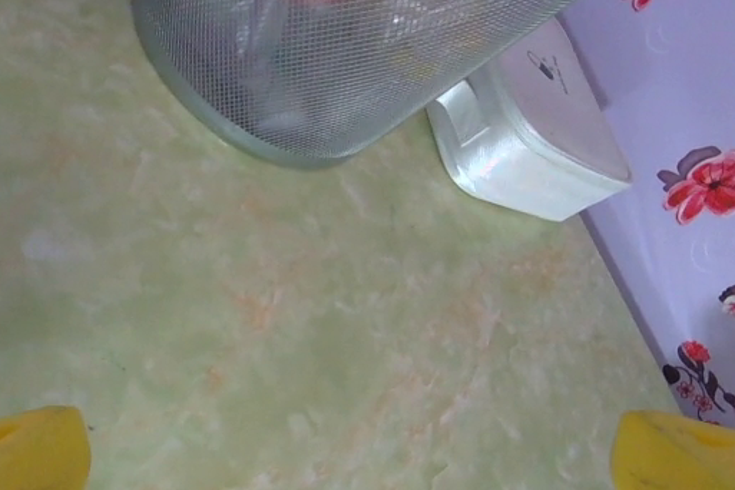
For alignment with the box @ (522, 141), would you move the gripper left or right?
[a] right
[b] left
a
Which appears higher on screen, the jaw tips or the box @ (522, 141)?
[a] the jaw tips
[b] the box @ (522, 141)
b
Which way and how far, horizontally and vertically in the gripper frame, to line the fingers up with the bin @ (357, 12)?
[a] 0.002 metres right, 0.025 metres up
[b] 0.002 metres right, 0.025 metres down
a
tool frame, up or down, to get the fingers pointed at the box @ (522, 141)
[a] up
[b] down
b
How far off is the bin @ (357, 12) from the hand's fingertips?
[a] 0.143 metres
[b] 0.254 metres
b
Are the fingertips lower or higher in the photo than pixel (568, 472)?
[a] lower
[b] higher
b
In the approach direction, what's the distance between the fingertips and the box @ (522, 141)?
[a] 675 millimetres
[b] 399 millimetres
b
